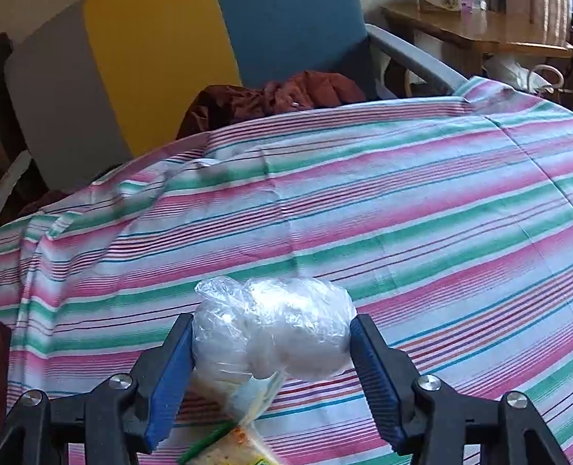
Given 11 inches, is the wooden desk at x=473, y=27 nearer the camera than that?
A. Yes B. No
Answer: B. No
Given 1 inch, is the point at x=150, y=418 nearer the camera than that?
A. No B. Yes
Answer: A. No
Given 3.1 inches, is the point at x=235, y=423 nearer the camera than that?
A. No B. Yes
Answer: A. No
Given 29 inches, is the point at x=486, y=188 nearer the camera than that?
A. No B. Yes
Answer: B. Yes
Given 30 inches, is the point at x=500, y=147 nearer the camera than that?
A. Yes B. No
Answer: A. Yes
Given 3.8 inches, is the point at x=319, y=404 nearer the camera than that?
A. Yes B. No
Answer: B. No
